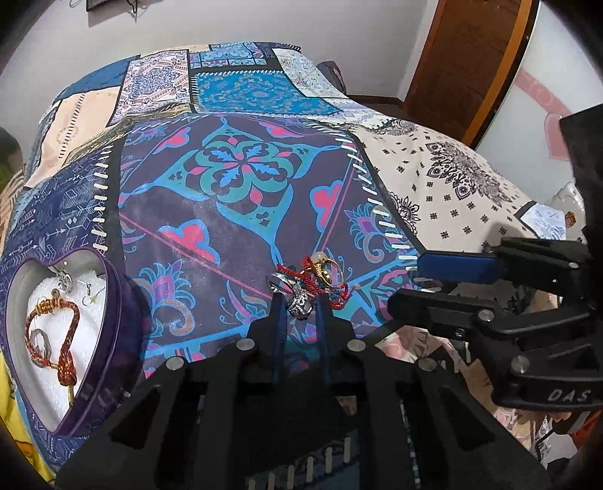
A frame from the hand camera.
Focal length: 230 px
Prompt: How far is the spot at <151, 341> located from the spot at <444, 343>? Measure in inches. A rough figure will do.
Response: 7 inches.

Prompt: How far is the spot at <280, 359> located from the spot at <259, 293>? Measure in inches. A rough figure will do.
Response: 2 inches.

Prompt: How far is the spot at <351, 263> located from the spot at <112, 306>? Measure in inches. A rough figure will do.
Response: 5 inches.

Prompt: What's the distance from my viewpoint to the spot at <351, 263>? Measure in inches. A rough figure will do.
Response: 6 inches.

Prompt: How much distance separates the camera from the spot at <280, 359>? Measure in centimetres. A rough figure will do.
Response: 8 centimetres.

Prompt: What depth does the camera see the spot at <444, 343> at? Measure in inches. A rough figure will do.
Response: 5 inches.

